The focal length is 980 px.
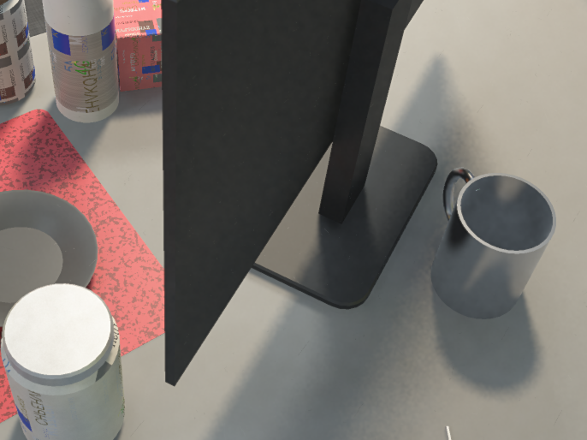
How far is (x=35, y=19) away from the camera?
200.3cm

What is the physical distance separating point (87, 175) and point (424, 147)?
1.116 ft

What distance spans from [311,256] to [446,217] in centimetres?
13.6

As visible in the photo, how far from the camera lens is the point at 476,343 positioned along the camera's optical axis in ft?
2.905

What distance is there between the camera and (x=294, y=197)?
81.6 cm

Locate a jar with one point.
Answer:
[64, 370]

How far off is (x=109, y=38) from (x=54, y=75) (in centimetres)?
7.7

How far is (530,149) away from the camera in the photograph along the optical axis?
1031 mm

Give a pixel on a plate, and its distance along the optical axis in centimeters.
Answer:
(25, 246), 89.2 centimeters

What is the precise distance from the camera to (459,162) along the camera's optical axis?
3.317 ft

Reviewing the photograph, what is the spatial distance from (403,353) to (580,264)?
21.0 cm

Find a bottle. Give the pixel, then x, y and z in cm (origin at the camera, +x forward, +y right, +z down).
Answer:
[81,38], at (90.0, -19.5, -16.7)

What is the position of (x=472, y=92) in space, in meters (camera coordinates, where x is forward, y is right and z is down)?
(1.073, 0.196, -0.140)

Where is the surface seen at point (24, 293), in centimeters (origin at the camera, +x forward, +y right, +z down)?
(86.4, -23.7, 6.5)

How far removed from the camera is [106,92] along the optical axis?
0.972m

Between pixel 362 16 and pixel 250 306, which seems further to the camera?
pixel 250 306

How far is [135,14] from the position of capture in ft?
3.223

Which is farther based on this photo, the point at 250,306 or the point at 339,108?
the point at 250,306

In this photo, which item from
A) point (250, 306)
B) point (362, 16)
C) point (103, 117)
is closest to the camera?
point (362, 16)

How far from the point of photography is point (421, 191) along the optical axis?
0.970 m
